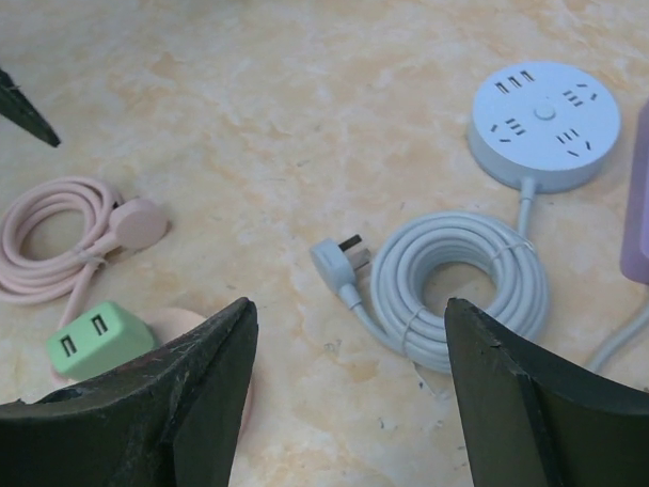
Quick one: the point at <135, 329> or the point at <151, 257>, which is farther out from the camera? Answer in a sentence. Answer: The farther one is the point at <151, 257>.
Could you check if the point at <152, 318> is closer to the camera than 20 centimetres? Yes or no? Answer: no
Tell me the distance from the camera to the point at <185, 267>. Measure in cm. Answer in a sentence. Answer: Its depth is about 35.4 centimetres.
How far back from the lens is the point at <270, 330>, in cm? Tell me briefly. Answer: 32.1 centimetres, roughly.
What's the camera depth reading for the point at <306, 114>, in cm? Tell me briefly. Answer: Estimated at 40.5 centimetres.
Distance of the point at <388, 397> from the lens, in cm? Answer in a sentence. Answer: I'd estimate 28.7 centimetres.
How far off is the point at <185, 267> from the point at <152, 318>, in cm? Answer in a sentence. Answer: The distance is about 5.7 centimetres.
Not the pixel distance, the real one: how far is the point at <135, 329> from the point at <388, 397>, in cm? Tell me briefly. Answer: Best guess: 15.4 centimetres.
